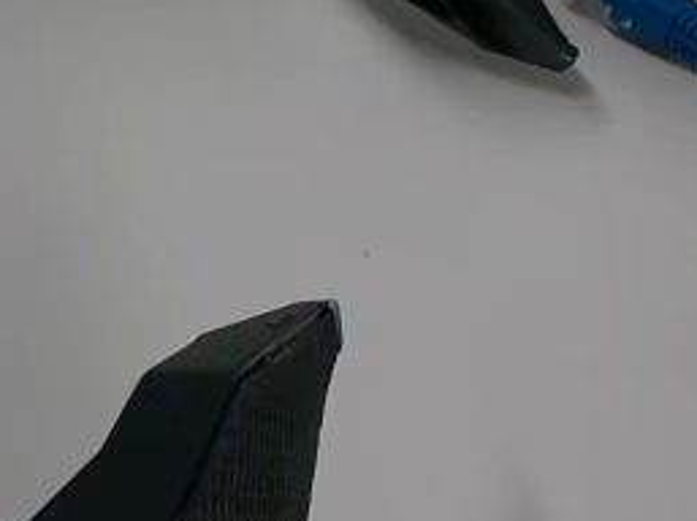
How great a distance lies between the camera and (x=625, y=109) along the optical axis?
0.671 feet

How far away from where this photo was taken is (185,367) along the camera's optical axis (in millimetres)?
82

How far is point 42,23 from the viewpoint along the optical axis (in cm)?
26.4

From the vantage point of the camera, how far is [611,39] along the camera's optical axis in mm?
214

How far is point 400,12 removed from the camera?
0.767 ft

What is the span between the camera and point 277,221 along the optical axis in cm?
21.5

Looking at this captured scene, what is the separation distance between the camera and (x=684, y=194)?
0.629ft

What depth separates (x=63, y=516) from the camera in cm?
6.9

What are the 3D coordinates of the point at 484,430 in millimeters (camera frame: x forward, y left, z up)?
(180, -23, -28)

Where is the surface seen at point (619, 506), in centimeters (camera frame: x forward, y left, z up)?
(16.6, -4.3, -3.9)

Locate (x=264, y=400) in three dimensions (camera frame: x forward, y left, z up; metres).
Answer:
(0.082, 0.006, -0.010)

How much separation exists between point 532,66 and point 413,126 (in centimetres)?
2.7

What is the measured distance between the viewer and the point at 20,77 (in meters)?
0.26
